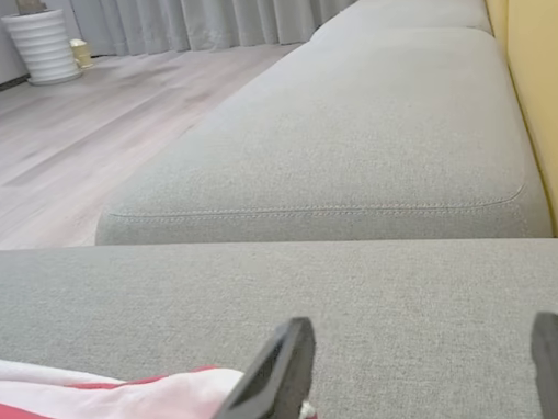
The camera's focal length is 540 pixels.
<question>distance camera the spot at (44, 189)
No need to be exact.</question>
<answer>The range from the camera to the spot at (44, 189) is 191 cm.</answer>
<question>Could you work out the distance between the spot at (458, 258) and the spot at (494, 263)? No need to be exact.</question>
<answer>The spot at (458, 258) and the spot at (494, 263) sit about 3 cm from each other.</answer>
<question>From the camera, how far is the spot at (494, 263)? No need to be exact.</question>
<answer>The range from the camera to the spot at (494, 263) is 38 cm.</answer>
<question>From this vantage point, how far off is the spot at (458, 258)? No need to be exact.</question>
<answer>The spot at (458, 258) is at a depth of 40 cm.</answer>
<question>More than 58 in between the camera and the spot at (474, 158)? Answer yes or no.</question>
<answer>no</answer>
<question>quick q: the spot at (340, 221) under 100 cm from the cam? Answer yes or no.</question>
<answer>yes</answer>
